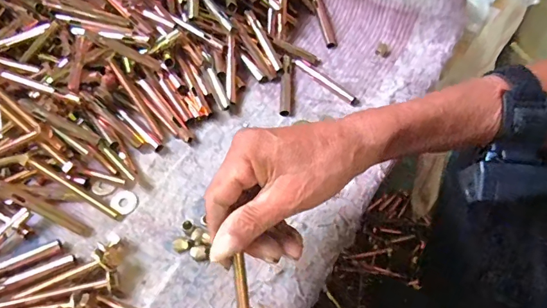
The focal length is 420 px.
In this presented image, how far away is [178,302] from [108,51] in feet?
0.882

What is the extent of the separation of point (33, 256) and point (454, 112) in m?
0.373

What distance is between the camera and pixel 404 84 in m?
0.481

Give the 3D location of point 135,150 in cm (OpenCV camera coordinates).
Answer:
(-14.4, -0.4, 44.1)

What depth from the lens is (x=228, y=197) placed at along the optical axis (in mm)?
288

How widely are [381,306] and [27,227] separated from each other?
0.576m

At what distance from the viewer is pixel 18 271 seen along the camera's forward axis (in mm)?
373

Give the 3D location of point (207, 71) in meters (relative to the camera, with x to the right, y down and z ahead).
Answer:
(-0.076, -0.094, 0.480)

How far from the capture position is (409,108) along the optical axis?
0.997 feet

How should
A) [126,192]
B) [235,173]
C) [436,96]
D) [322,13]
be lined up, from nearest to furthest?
[235,173] < [436,96] < [126,192] < [322,13]

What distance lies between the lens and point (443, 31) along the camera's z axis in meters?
0.504

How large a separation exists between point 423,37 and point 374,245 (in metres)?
0.459

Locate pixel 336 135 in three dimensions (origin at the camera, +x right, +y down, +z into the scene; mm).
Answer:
(43, -13, 287)

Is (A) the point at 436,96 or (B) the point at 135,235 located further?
(B) the point at 135,235

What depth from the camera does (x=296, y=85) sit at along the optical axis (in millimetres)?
494

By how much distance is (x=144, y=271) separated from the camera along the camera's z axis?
1.240 ft

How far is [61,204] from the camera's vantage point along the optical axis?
41.1cm

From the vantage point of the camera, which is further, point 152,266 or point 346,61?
point 346,61

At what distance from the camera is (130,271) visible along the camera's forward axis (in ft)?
1.242

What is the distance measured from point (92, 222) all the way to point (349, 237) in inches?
9.61

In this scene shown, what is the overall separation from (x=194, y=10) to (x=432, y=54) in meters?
0.287

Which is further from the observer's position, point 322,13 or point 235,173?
point 322,13

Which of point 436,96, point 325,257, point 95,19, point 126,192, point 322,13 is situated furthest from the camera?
point 322,13
